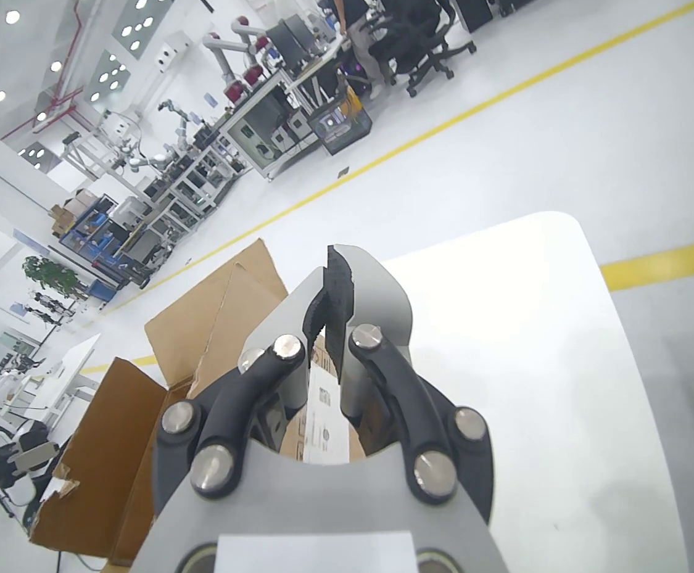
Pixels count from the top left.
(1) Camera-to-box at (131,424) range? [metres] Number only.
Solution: 0.41
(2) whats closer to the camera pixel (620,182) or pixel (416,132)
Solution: pixel (620,182)
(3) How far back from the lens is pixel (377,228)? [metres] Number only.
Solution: 1.76
